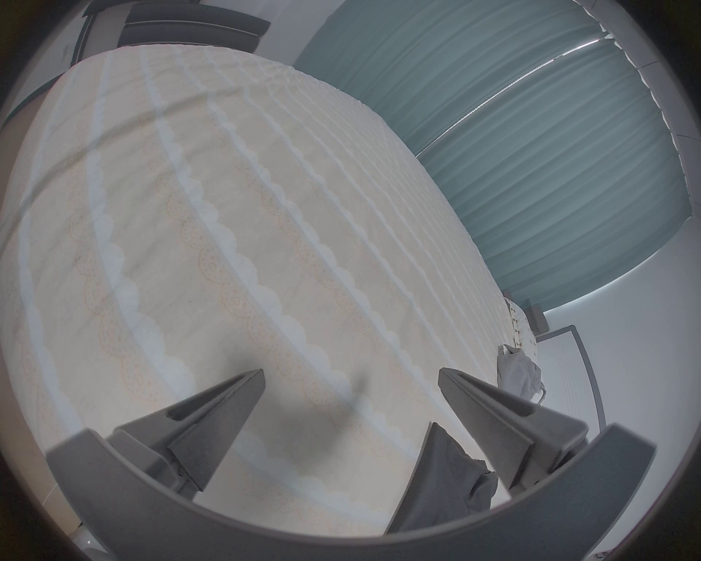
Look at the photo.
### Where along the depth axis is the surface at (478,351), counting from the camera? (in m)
0.366

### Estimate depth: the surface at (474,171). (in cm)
108.2

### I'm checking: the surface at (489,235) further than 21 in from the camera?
Yes

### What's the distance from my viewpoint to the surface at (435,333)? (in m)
0.262

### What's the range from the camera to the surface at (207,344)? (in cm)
9.3

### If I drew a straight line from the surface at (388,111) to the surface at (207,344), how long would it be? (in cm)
175.3

